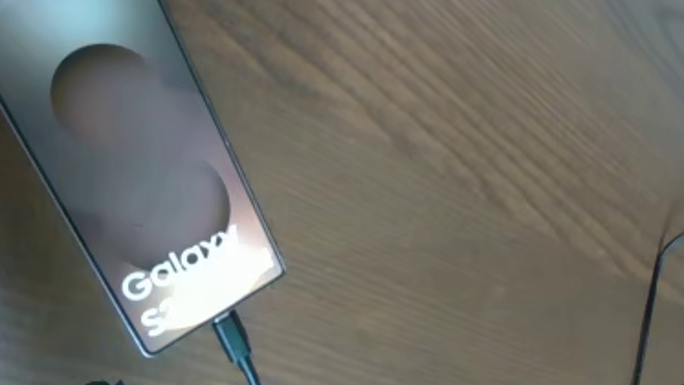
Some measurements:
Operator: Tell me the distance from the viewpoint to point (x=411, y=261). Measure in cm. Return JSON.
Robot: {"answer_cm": 37.0}
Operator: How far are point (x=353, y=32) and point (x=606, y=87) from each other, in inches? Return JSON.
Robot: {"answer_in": 10.2}
